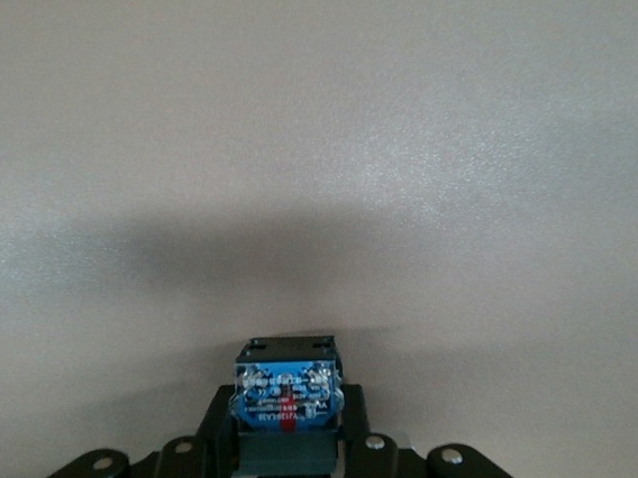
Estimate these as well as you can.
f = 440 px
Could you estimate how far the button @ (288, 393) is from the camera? about 14.0 cm
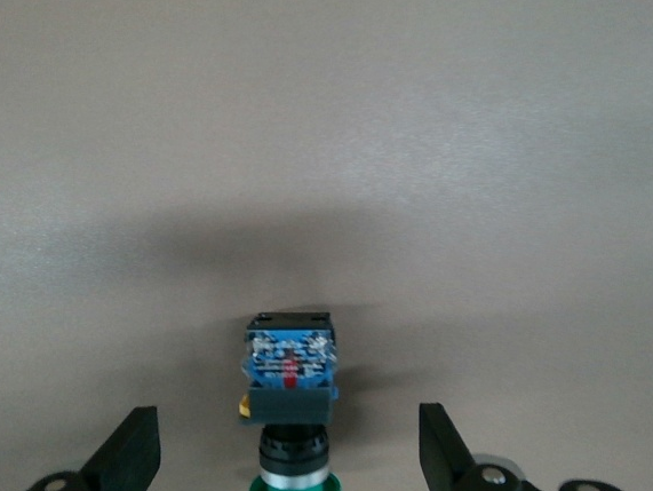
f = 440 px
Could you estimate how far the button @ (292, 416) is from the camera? about 17.2 cm
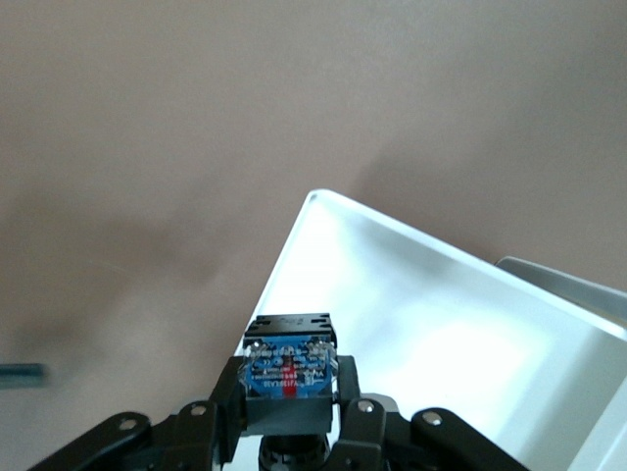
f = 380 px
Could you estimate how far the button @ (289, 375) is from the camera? about 13.8 cm
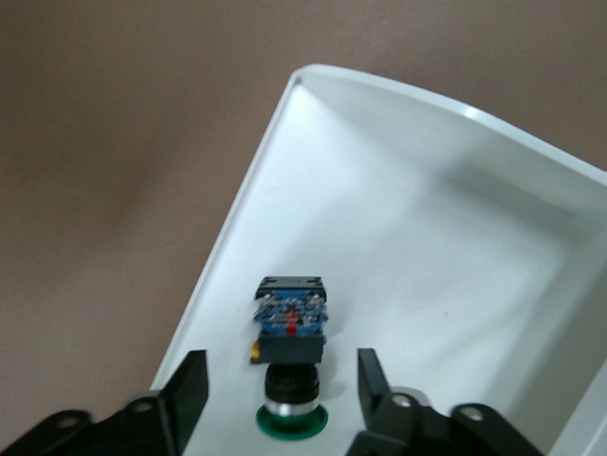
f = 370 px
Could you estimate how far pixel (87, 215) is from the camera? about 28.2 cm
